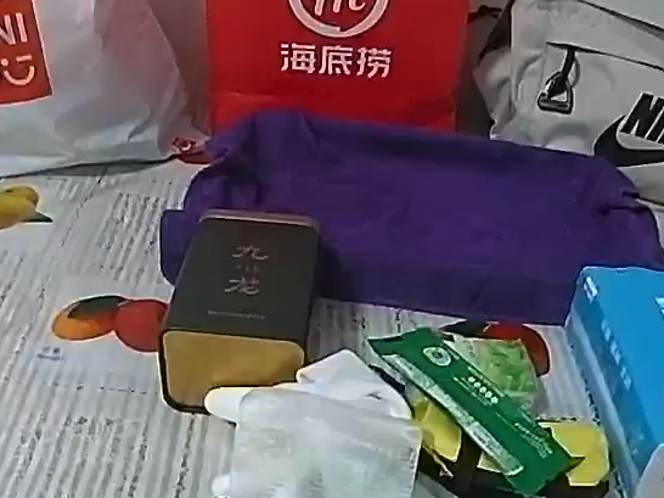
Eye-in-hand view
Cutting a taut straight cable from the camera to each object, which object, the grey Nike pouch or the green packet at (477, 414), gets the shorter cable?
Answer: the green packet
With x growing to the right, is centre_x minus the green packet at (477, 414)'s x greater than zero?
Answer: no
Is it wrong to say the grey Nike pouch isn't to the left of the green packet at (477, 414)?
Answer: no
Pushing the grey Nike pouch leftward: does that bring it nearer the image centre?
Answer: yes
